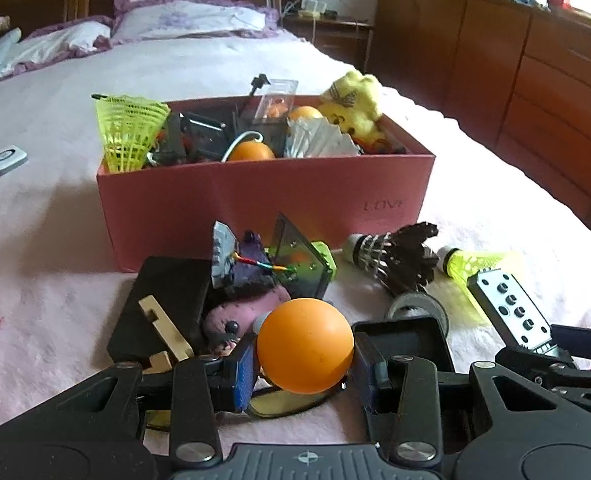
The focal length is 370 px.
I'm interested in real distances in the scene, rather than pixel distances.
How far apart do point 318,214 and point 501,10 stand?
1442mm

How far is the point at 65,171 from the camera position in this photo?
1.395 ft

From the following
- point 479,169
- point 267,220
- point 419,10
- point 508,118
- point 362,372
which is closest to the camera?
point 362,372

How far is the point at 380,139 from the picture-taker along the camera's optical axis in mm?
377

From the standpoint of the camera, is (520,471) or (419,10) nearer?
(520,471)

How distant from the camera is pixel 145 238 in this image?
0.920 ft

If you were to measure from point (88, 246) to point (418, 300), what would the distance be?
0.959ft

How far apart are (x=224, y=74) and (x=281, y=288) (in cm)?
74.5

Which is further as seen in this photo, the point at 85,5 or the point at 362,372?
the point at 85,5

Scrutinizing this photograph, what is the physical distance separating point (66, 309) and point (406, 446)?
0.281 meters

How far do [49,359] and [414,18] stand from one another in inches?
79.00

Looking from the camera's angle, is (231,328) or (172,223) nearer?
(231,328)

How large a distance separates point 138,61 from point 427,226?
1.033 m

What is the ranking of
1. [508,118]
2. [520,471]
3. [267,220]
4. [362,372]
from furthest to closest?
[508,118]
[267,220]
[362,372]
[520,471]

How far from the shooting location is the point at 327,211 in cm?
31.1

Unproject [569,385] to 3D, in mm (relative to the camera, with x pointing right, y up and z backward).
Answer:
(123, -65, -127)

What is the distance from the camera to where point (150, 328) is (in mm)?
228

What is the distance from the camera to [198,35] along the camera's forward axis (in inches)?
52.50

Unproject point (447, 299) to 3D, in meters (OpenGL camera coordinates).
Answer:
(0.128, -0.050, -0.297)

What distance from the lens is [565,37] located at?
0.896 metres

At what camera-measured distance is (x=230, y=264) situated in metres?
0.246

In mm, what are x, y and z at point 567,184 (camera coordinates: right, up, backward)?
(939, 201, -1044)

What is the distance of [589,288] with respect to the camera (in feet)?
1.030
